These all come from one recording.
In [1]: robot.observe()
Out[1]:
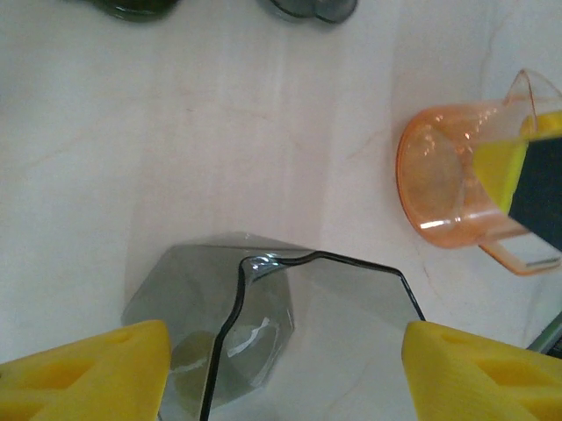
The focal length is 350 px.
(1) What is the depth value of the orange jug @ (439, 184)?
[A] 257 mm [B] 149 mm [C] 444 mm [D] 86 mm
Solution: A
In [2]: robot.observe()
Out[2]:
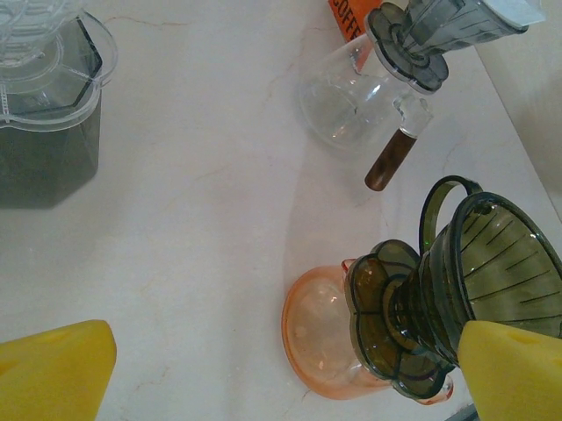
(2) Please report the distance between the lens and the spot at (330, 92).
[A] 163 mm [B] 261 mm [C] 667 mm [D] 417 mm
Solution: D
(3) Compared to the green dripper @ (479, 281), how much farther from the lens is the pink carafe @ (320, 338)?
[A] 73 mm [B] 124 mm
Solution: A
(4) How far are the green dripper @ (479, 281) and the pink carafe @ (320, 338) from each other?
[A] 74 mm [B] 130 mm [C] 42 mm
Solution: B
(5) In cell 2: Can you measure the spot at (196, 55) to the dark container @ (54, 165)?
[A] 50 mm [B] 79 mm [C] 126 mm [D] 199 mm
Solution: D
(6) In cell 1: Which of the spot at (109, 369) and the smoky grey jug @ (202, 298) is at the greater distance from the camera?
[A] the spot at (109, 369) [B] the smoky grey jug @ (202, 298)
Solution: B
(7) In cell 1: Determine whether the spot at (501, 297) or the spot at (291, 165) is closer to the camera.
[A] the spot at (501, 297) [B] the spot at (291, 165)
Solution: B
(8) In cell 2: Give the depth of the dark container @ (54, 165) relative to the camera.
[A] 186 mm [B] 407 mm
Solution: A
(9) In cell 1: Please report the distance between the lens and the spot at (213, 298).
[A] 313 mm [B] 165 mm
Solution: B
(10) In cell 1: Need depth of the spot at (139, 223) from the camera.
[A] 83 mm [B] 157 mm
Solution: B
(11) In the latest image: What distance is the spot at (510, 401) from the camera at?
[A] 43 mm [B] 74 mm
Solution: B
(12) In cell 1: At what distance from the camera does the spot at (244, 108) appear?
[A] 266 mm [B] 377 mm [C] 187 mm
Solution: C
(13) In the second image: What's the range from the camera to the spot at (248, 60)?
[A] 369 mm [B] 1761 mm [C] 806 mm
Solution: A
